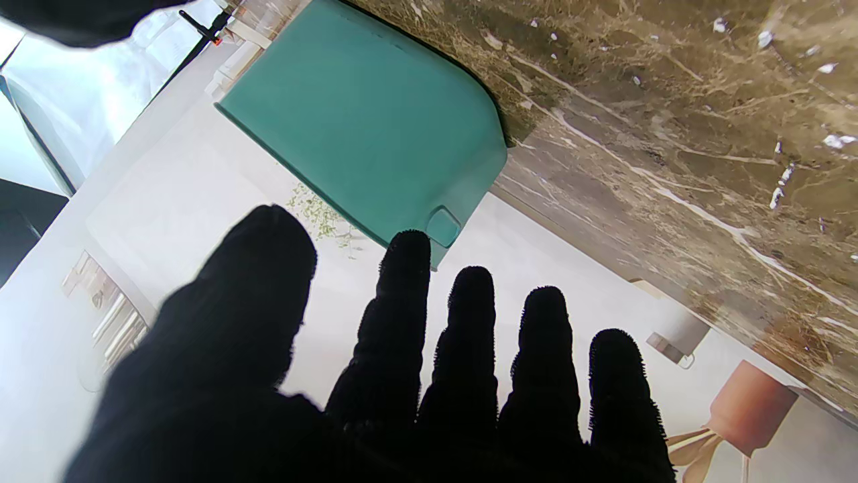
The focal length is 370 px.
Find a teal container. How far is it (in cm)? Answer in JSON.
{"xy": [371, 116], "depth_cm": 28.2}
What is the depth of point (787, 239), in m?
0.205
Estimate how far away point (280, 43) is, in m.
0.328
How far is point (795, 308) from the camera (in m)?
0.268
